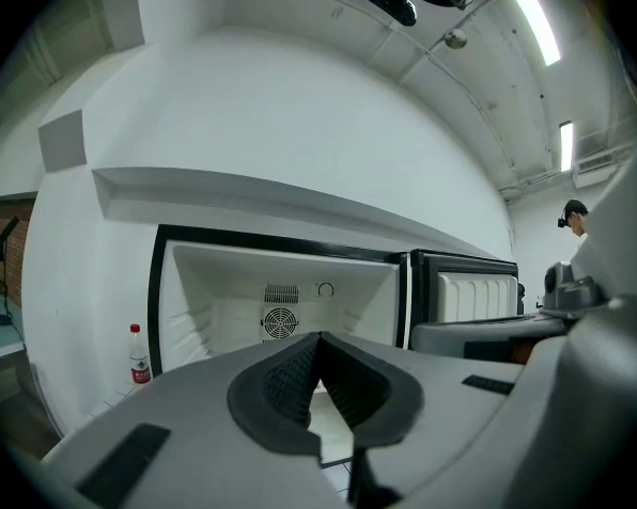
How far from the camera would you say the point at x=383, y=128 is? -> Approx. 28.3 inches.
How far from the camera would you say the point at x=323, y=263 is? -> Approx. 9.4 inches.
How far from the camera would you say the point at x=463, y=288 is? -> Approx. 9.4 inches.
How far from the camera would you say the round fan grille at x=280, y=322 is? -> Approx. 15.2 inches.
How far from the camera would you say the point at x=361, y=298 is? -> Approx. 13.8 inches.
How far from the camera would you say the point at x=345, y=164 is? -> Approx. 22.3 inches.
